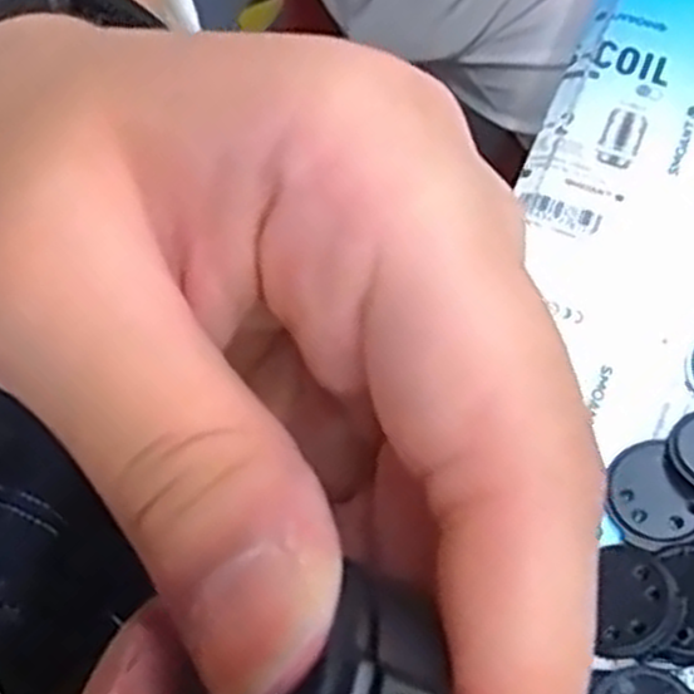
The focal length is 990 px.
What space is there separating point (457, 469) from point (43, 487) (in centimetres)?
27.3

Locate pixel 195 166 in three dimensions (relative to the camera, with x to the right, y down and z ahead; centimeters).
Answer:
(-1.4, -1.7, 9.6)

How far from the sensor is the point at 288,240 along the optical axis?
3.62 inches

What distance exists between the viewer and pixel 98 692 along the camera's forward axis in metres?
0.09

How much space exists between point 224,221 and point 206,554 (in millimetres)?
33

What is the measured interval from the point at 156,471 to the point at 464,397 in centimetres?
2.8

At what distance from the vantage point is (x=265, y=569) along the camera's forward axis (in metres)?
0.08

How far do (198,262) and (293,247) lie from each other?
0.50 inches

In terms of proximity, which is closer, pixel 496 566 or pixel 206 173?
pixel 496 566

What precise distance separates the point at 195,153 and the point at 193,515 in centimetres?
3.4

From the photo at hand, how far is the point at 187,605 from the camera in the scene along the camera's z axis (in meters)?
0.08

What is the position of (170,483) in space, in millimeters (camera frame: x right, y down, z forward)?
(-16, 12, 87)

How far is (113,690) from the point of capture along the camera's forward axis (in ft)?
0.30

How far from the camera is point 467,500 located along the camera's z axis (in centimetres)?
7.9

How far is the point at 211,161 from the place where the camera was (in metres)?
0.10

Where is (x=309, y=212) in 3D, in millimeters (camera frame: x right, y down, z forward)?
(-3, -12, 90)

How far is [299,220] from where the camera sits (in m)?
0.09

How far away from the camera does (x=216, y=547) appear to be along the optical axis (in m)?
0.08
